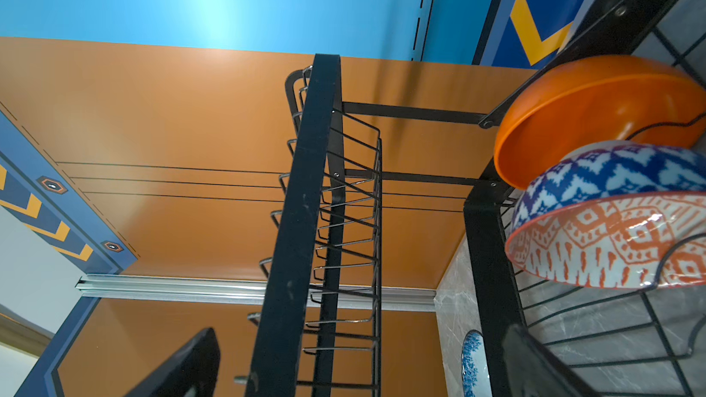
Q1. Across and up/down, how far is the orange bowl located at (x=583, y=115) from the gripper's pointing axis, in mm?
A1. 160 millimeters to the right / 33 millimeters up

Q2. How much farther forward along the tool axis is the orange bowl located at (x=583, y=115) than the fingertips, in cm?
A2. about 13.8 centimeters

